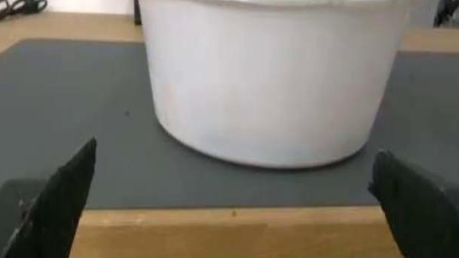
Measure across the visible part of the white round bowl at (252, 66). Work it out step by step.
Physical size ≈ 18.4 cm
Edges: (147, 58), (388, 78)
Apparent size = √((388 - 147)² + (78 - 58)²) = 242 px
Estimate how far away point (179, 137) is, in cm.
28.7
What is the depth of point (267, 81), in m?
0.24
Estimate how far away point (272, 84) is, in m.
0.24
